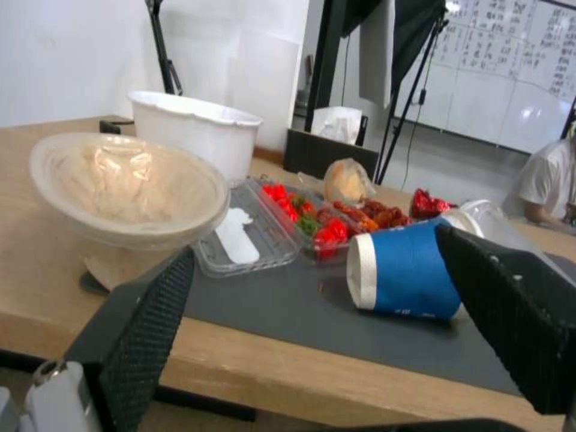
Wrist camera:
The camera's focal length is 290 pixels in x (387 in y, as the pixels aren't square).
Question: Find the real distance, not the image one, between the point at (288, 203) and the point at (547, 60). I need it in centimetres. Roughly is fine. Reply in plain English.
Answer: 304 centimetres

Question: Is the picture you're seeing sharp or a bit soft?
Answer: It's a bit soft, with little fine detail.

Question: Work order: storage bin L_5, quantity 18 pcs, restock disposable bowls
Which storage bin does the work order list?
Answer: L_5

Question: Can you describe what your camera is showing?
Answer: A wooden table with a dark mat holds containers, a cup on its side and red items in a clear plastic tray, with a whiteboard and part of a person in the background.

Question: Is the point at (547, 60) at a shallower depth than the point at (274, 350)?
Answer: No

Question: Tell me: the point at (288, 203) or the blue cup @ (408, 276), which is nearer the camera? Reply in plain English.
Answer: The blue cup @ (408, 276), by the look of it.

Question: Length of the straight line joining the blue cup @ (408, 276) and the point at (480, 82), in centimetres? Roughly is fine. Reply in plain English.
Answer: Close to 276 centimetres.

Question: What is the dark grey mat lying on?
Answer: The wooden table

